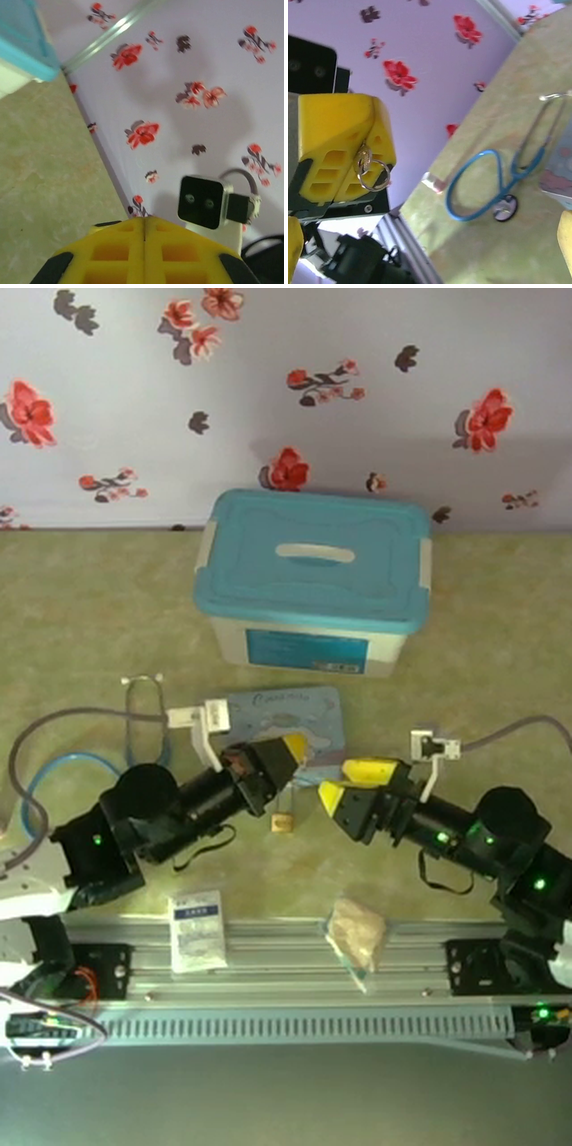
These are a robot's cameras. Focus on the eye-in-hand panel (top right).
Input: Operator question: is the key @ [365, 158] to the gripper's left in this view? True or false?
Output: true
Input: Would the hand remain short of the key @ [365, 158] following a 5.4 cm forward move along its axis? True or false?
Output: false
